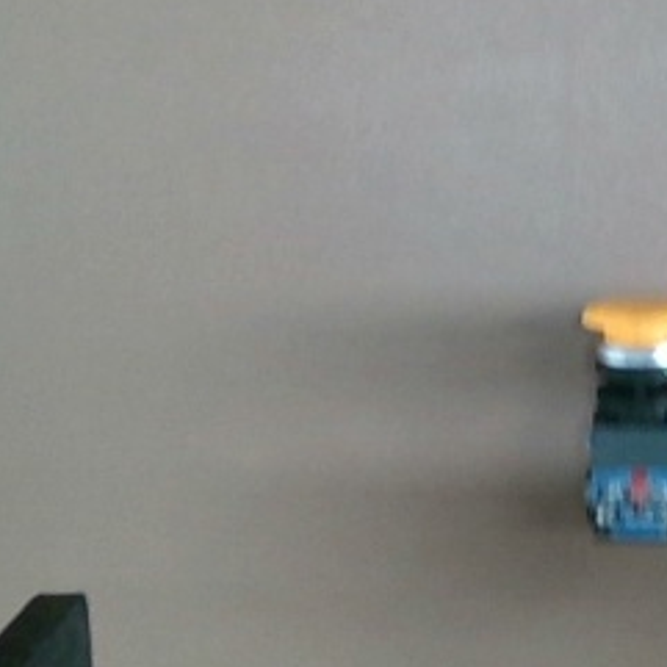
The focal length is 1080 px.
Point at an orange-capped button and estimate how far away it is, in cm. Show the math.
Location: (640, 413)
Endpoints: (640, 299), (644, 540)
Apparent size = sqrt((644 - 640)**2 + (540 - 299)**2) = 241 px
Physical size ~ 8.1 cm
Depth = focal length * physical size / apparent size = 1080 * 8.1 / 241 = 36.3 cm
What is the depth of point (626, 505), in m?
0.36
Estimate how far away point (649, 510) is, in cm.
35.8
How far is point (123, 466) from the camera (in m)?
0.42
